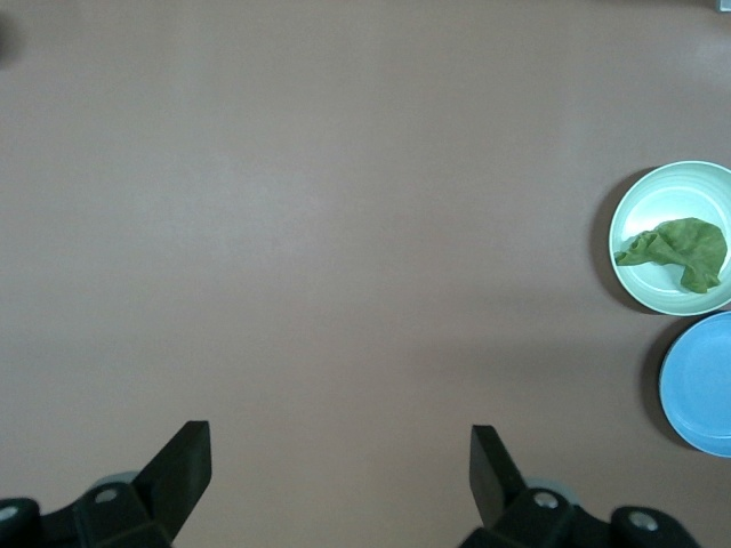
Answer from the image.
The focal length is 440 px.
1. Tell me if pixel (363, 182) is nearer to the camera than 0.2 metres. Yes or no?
No
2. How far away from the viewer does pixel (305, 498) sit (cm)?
62.4 centimetres
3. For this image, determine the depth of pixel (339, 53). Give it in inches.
23.0 inches
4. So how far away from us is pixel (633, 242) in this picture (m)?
0.578 metres
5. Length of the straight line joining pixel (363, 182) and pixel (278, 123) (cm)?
13.9 centimetres
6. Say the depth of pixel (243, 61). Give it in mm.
588 millimetres
